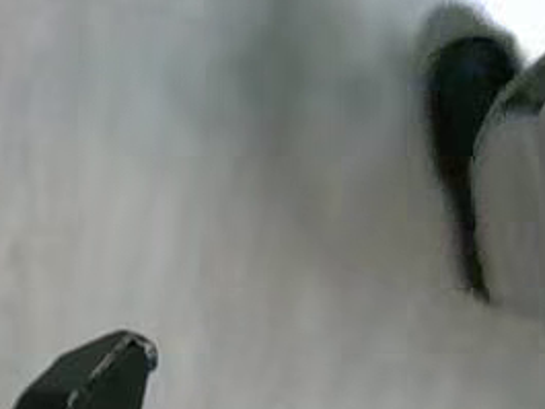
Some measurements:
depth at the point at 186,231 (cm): 62.5
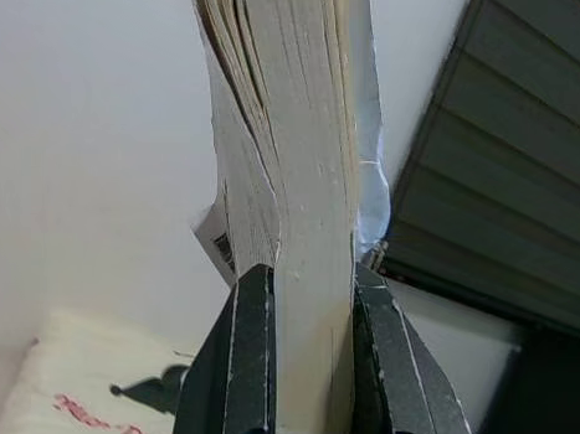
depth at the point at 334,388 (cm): 8.5
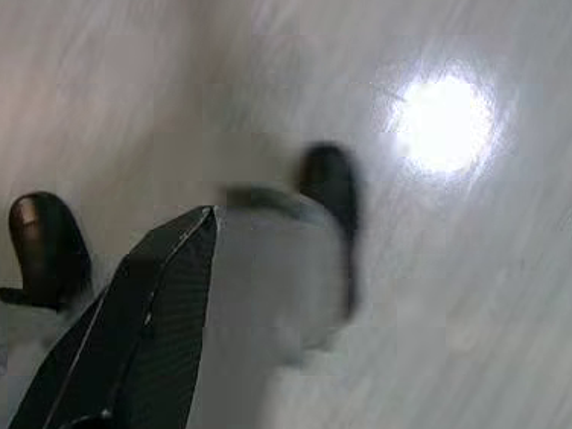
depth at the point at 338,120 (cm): 61.6
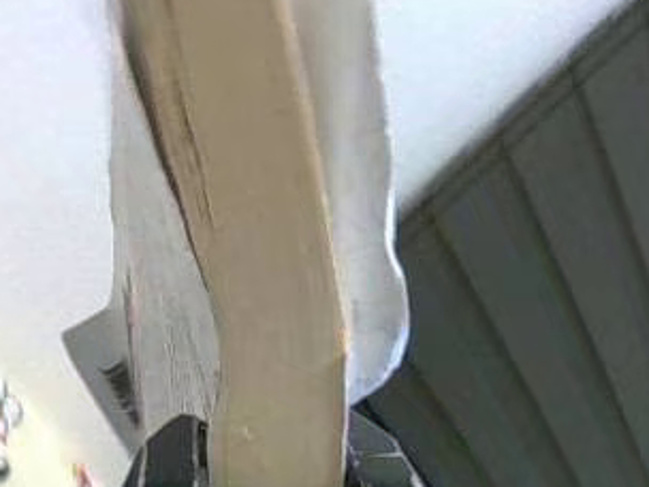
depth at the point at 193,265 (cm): 7.9
